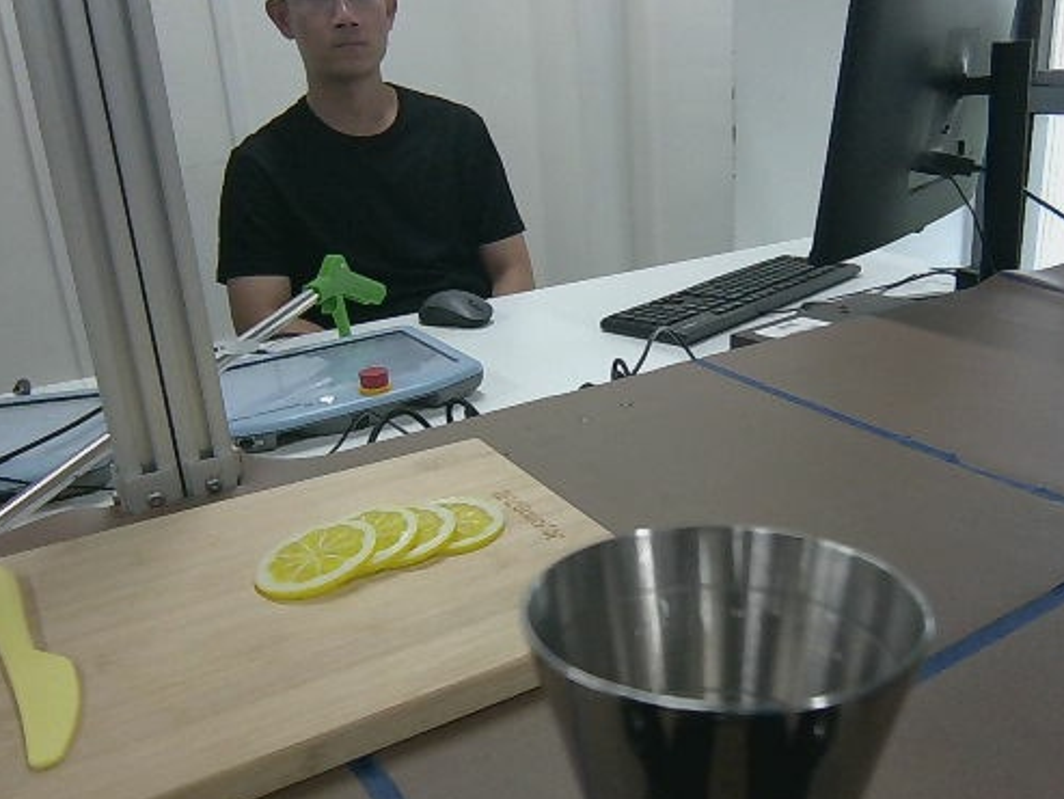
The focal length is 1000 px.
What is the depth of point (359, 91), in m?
1.613
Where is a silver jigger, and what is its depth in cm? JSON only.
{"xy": [728, 668], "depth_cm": 14.5}
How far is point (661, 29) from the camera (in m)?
2.433
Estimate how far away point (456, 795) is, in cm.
36.1
